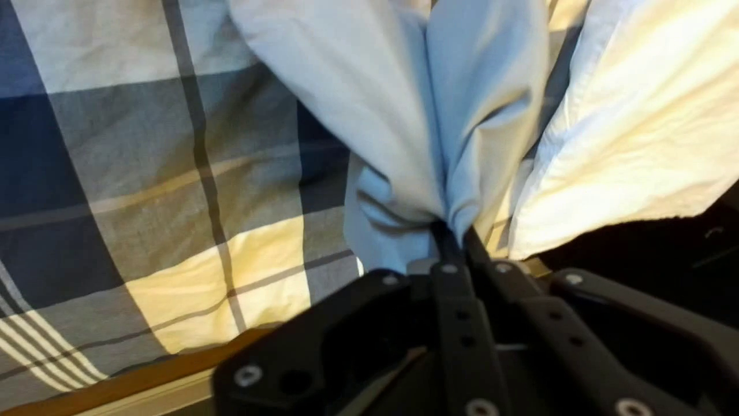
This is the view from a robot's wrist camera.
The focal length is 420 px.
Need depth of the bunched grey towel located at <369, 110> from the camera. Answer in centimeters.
~18 centimeters.

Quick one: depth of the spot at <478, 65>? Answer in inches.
~6 inches.

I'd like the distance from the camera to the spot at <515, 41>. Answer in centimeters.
~15 centimeters.

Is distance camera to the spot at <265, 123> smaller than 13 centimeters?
No.

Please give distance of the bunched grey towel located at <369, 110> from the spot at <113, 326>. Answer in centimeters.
~32 centimeters.

